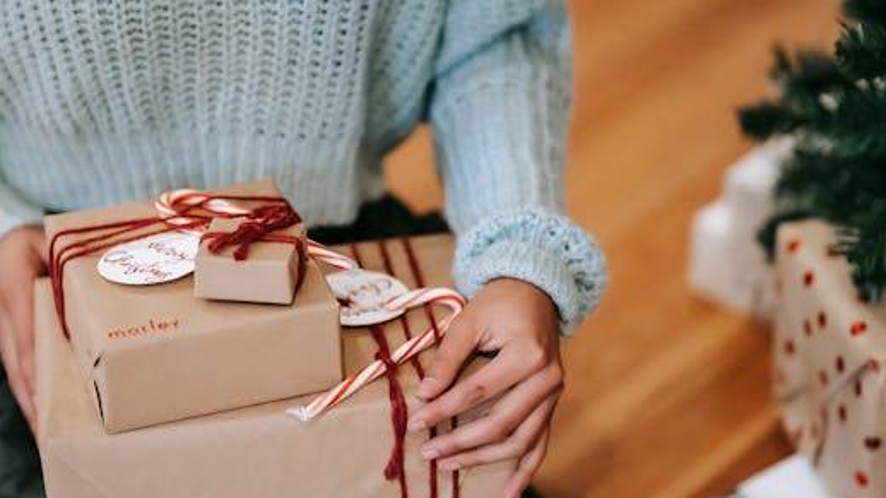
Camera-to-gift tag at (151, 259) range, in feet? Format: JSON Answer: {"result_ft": 4.5}
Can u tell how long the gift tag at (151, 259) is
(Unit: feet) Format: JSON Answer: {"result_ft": 0.2}
